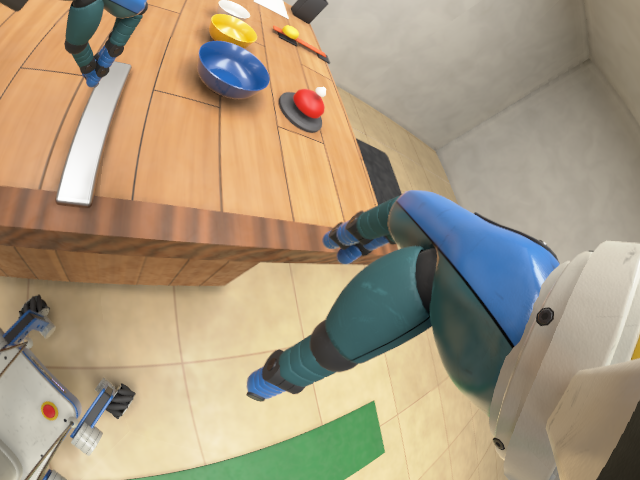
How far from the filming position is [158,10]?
0.436m

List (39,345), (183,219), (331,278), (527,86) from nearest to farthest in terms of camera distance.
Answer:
(183,219), (39,345), (331,278), (527,86)

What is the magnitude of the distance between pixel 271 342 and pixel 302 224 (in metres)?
0.888

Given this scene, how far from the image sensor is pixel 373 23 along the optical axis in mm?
2047

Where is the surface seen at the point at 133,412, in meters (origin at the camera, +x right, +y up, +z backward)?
(-0.650, -0.602, -0.705)

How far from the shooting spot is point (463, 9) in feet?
6.116

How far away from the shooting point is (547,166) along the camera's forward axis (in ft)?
9.668

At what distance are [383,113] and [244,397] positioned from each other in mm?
3429

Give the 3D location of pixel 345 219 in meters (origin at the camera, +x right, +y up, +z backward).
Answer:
(0.052, 0.042, -0.570)

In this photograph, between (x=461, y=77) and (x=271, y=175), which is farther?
(x=461, y=77)

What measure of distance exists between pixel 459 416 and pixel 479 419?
0.560m

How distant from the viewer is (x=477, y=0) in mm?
1739

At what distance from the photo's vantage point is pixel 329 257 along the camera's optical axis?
20.82 inches

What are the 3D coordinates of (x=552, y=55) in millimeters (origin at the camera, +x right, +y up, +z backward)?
(3128, 2482, -2291)

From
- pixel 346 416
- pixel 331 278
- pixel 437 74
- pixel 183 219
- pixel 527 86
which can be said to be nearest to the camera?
pixel 183 219

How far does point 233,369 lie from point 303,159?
2.938 ft

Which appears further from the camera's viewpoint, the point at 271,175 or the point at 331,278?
the point at 331,278

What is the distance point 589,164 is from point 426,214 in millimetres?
4388

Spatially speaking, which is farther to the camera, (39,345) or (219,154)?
(39,345)

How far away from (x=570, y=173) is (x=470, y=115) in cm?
171.0

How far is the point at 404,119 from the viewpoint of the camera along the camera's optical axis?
348.5cm

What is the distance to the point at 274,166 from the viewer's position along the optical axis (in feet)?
1.618

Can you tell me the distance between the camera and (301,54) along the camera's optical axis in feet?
2.535
